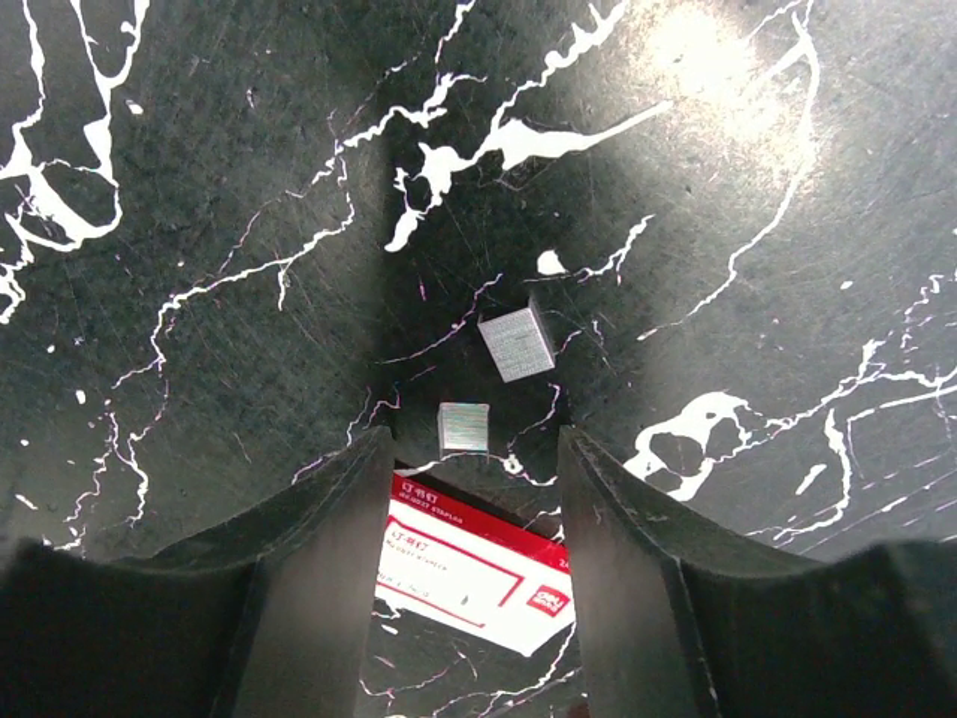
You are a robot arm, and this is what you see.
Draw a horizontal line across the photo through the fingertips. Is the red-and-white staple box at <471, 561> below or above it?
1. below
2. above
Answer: 1
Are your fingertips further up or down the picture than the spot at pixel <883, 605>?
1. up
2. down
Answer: 1
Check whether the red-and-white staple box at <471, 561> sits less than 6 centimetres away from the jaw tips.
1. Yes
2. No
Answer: 1
